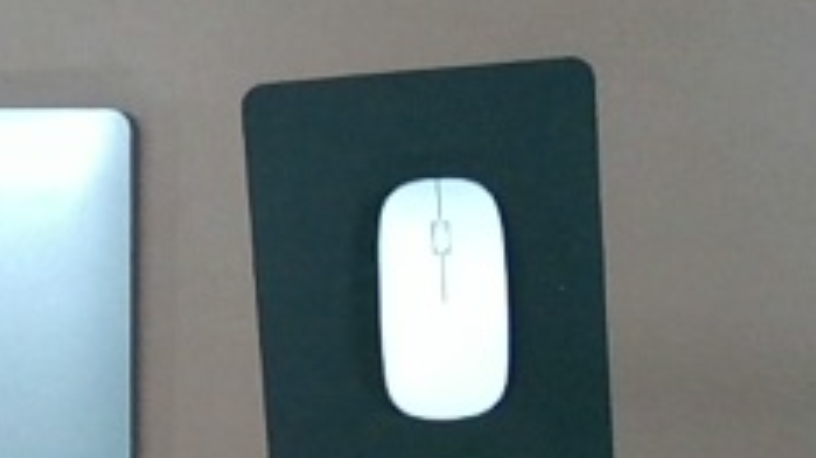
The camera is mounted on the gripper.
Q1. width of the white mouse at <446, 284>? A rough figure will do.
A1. The white mouse at <446, 284>: about 59 millimeters.

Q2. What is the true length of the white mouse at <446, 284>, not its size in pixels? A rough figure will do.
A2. I'd say 112 millimeters.

